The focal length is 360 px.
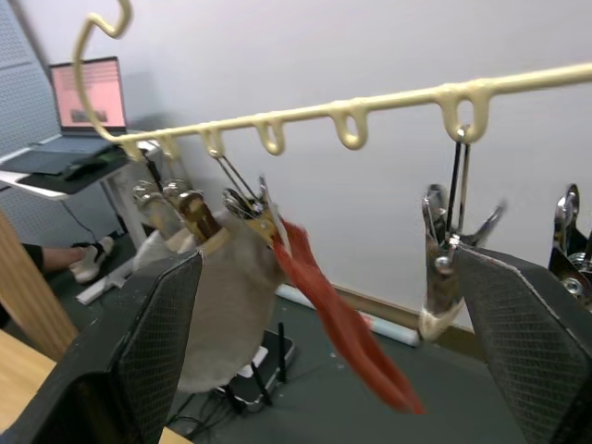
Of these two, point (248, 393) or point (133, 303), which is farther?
point (248, 393)

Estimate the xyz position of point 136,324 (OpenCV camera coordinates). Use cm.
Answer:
(-2.9, 1.9, 6.5)

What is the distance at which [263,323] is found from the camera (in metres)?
0.279

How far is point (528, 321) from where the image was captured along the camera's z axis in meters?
0.072

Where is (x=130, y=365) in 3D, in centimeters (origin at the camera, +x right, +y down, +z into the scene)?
(-2.9, 2.6, 6.2)

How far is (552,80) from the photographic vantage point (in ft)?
0.287

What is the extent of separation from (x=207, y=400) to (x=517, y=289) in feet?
3.388

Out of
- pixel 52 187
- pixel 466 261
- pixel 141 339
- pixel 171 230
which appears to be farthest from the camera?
pixel 52 187

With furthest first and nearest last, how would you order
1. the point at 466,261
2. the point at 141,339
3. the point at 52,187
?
the point at 52,187, the point at 466,261, the point at 141,339

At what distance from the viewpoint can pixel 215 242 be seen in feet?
0.726

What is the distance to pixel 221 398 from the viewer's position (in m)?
0.949

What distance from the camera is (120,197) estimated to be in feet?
3.344

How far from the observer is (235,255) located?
0.233 meters

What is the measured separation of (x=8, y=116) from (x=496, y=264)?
5.557 feet

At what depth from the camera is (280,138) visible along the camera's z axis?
0.150 meters

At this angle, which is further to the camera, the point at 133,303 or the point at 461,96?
the point at 461,96

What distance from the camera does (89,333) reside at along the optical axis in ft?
0.209

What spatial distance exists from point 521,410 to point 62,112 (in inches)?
59.45

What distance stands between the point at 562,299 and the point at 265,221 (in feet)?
0.479

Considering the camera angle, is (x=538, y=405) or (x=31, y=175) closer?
(x=538, y=405)

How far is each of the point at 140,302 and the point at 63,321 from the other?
1.643ft

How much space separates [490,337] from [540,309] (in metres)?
0.020

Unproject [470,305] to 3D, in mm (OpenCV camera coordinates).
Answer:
(46, 23, 95)
